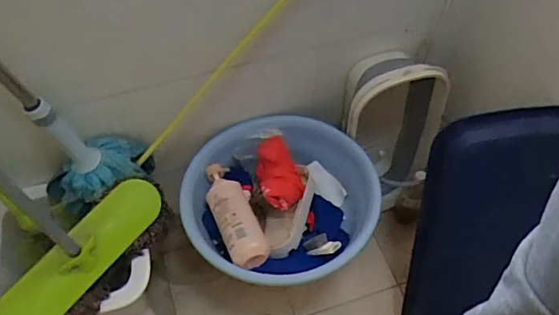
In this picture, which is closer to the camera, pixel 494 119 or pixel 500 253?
pixel 494 119

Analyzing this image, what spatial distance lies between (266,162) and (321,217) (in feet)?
0.65

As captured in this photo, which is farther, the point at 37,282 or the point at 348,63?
the point at 348,63

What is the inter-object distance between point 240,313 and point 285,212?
1.253 feet

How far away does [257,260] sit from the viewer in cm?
99.7

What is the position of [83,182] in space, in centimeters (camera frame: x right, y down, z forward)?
(-43.2, 5.4, 108.3)

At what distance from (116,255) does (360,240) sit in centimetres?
51.8

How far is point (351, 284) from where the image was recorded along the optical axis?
1376 mm

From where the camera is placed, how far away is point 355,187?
1192 mm

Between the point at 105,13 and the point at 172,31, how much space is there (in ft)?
1.00

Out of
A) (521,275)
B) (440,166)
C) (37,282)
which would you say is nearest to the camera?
(521,275)

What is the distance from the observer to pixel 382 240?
1424mm

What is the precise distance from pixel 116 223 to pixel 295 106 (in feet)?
1.89

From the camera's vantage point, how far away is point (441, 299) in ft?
4.14

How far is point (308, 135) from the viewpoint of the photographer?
1199mm

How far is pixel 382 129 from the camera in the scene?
59.29 inches

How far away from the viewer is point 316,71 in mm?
1243

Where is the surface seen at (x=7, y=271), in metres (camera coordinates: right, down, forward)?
(-0.640, 0.268, 1.151)

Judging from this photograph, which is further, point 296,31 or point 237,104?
point 237,104

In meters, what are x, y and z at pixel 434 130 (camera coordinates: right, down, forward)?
(0.476, -0.083, 1.526)

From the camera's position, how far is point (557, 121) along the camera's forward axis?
99.7cm

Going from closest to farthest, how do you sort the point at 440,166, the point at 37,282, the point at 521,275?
the point at 521,275
the point at 37,282
the point at 440,166

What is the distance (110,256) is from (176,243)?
36.3 centimetres
